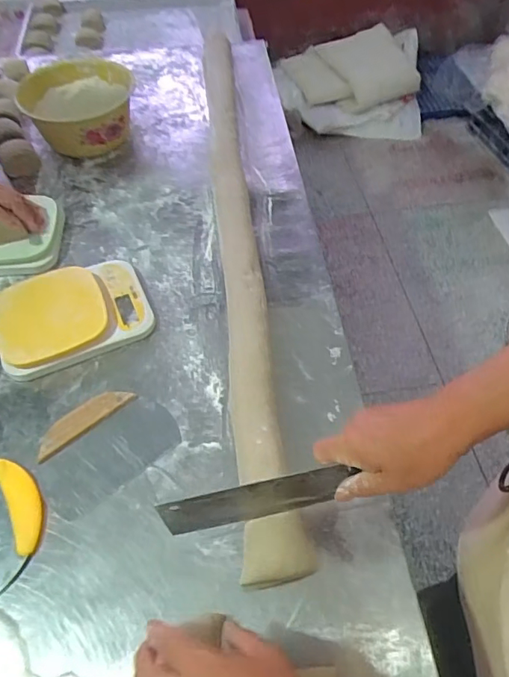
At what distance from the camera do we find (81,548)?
0.53 metres

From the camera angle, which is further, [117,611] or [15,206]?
[15,206]

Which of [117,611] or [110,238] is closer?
[117,611]

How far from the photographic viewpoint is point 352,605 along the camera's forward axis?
49.8 cm

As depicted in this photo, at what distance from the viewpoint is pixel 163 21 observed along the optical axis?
1452 mm

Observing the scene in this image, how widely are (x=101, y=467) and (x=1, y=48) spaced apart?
7.206 ft

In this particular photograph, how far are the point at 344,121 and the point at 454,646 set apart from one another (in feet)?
6.35

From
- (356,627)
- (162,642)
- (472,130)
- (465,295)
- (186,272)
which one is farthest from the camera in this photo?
(472,130)

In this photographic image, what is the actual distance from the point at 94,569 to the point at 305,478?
24.7cm

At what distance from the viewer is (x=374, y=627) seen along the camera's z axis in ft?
1.60

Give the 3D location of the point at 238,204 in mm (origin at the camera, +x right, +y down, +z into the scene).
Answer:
(-25, -201, 761)

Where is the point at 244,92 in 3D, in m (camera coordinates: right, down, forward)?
(-0.020, -0.509, 1.046)

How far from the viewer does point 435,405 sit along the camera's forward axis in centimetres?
40.9

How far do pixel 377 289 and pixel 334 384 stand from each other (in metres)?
1.12

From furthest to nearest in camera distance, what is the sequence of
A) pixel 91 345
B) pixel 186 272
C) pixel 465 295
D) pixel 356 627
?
pixel 465 295 → pixel 186 272 → pixel 91 345 → pixel 356 627

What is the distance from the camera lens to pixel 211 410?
2.015 feet

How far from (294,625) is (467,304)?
1.42 meters

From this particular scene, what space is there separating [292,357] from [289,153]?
1.429ft

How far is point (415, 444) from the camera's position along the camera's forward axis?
0.40 metres

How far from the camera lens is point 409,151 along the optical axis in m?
2.20

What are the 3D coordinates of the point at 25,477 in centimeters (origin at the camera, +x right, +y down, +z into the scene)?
(-25.6, 15.5, 57.0)

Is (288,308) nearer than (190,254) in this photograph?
Yes

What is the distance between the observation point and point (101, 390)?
0.64 m
